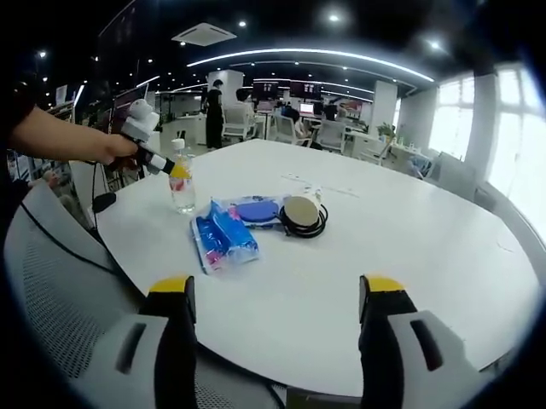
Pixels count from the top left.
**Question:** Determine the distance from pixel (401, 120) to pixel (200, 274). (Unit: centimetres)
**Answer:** Around 650.9 centimetres, point to point.

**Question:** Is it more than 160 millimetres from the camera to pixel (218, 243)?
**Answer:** yes

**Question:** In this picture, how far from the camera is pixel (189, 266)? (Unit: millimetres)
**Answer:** The depth is 267 millimetres.

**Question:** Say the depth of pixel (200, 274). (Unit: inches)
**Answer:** Depth: 10.1 inches.

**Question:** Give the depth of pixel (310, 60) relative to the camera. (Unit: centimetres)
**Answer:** It's about 391.8 centimetres away.

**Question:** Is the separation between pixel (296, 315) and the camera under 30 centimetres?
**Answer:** yes

